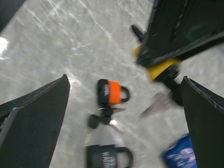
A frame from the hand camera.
1. How far are the tips of the gripper jaws from the black padlock at [107, 161] in metres? Round it.
0.23 meters
2. How far forward must the end effector still travel before its fingertips draw even with the orange padlock at [112, 92] in metres? Round it.
0.11 meters
